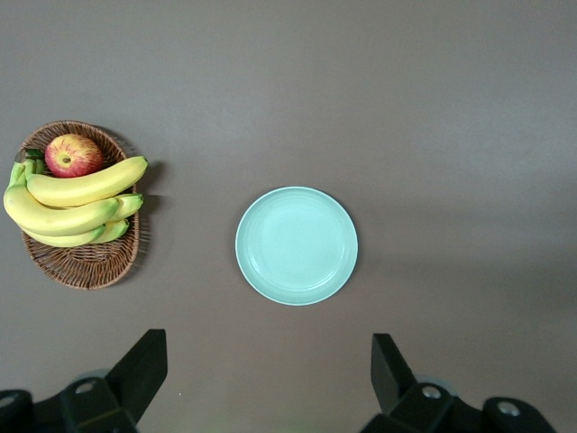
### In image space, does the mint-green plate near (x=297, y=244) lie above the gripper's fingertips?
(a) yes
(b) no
a

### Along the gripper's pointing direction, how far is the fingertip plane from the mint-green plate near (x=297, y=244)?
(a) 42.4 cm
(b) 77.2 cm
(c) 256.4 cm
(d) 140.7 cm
a

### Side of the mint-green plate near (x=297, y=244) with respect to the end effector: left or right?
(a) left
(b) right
b

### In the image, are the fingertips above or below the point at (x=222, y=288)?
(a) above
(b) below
b

